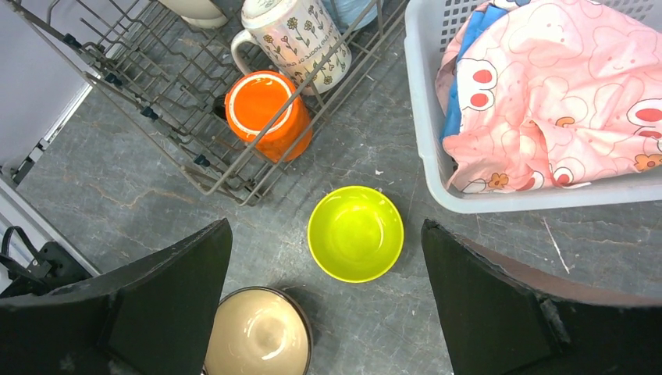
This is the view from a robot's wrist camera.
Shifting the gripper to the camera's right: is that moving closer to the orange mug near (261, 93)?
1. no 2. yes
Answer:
1
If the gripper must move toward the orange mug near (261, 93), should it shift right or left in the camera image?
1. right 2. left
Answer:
2
